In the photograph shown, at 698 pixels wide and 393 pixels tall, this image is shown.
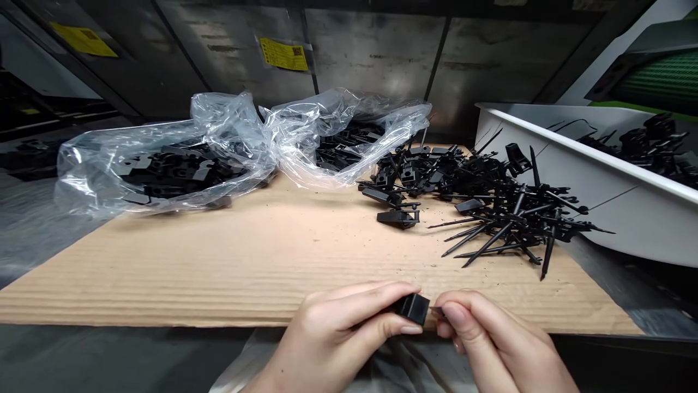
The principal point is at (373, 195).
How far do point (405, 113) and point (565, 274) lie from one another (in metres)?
0.342

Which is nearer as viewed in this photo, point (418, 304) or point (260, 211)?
point (418, 304)

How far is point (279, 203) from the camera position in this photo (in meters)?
0.250

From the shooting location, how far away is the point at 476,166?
0.756 feet

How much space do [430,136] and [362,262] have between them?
523mm

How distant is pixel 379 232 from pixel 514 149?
0.234 m

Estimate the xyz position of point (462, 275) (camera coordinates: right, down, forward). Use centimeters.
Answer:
(9.2, 10.9, 17.9)

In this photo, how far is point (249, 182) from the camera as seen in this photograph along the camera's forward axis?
8.63 inches

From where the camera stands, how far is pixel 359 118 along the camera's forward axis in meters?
0.412

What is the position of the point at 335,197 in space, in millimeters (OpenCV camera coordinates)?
(-57, 2, 265)

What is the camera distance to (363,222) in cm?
22.8

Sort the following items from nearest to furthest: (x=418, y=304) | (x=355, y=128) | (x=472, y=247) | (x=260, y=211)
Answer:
(x=418, y=304) → (x=472, y=247) → (x=260, y=211) → (x=355, y=128)

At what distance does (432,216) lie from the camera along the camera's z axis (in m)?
0.242

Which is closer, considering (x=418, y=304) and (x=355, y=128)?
(x=418, y=304)

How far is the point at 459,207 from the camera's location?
236mm

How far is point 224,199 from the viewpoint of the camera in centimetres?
23.0

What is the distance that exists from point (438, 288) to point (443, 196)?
16.0 centimetres

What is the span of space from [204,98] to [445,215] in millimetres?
436

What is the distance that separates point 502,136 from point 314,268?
0.423 metres

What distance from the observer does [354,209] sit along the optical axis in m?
0.246

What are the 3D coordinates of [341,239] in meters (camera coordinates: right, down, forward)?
(-0.038, 0.068, 0.206)

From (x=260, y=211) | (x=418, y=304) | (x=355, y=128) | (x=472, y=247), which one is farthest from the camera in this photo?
(x=355, y=128)
